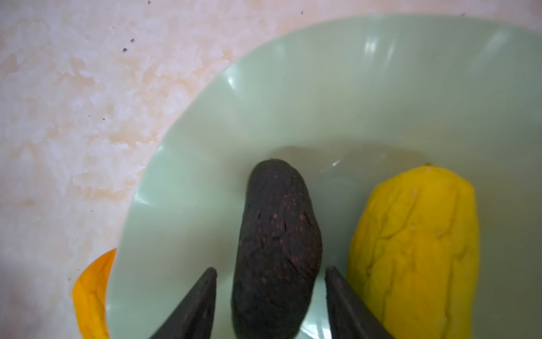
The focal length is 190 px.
Looking at this photo, what's the depth of the pale green fruit bowl at x=322, y=88?
Answer:
9.2 cm
From this vantage point, how far off is the yellow-green oblong fruit at x=417, y=249?
Answer:
7.8 cm
What's the distance from my viewpoint to the dark avocado at x=278, y=243?
Answer:
7.8 cm
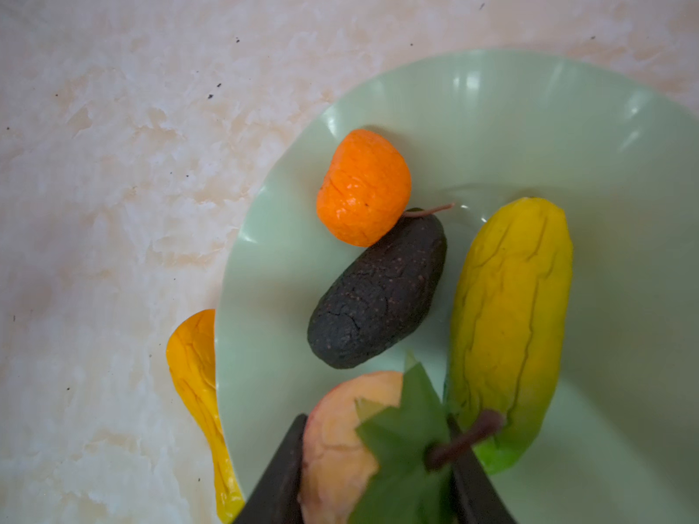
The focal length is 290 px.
Looking at this photo, what's the depth of the leafy pink strawberry at x=338, y=431?
Answer:
7.1 cm
From this vantage point, how far off is pixel x=453, y=426?
Answer:
8.5 cm
What's the distance from my viewpoint to pixel x=295, y=319?
Answer:
17.1 cm
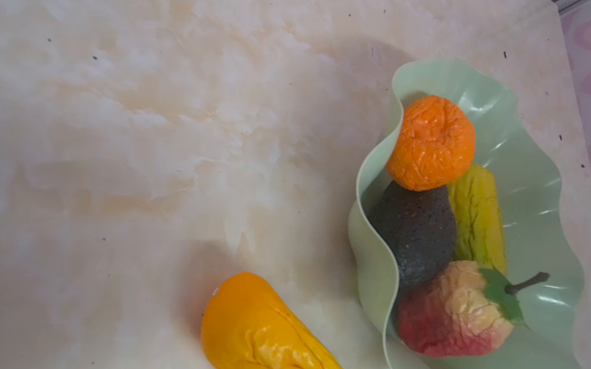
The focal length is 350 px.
Looking at this photo, what's the depth of pixel x=139, y=2?
Answer:
19.1 cm
From this vantage point, how far off is pixel x=409, y=217?
Answer:
22.2 cm
What's the distance from my viewpoint to pixel x=202, y=199?
Answer:
18.7 cm
